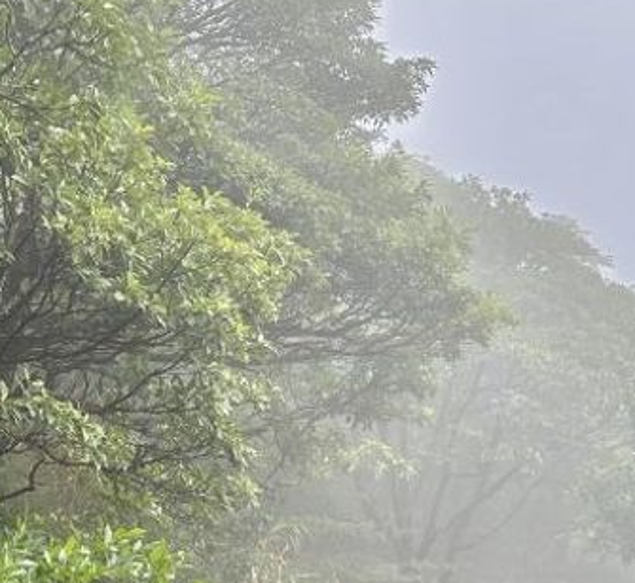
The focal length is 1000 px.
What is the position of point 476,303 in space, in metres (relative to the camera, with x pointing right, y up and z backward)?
(2.73, -0.22, -18.08)

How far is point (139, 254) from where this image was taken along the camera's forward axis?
782 cm

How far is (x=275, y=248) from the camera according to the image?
9.96m

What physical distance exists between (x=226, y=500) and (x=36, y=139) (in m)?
3.76

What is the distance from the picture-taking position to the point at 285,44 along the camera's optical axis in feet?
60.4

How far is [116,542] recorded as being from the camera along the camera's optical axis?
17.2 ft

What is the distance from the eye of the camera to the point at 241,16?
57.5 ft

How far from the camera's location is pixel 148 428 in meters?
8.86

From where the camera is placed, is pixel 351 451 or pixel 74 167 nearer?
pixel 74 167

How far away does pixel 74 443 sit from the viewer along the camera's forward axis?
286 inches

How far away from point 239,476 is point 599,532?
2431 centimetres

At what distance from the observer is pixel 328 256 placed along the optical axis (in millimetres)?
16424

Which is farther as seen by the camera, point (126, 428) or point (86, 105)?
point (126, 428)

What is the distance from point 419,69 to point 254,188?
7464 mm

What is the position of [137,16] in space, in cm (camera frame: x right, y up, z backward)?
(-173, 264, -950)

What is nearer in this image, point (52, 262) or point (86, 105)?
point (86, 105)

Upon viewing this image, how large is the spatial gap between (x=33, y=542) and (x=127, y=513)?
10.8 ft

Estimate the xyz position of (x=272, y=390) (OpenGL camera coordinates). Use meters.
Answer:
(-0.68, -1.44, -14.49)

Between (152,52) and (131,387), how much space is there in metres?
2.85

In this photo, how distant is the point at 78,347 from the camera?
9.00 metres

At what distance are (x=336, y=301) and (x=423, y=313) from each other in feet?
5.32

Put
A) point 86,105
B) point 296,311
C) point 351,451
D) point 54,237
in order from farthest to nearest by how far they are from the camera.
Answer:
point 351,451
point 296,311
point 54,237
point 86,105

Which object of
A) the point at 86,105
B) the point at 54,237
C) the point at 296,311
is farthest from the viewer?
the point at 296,311
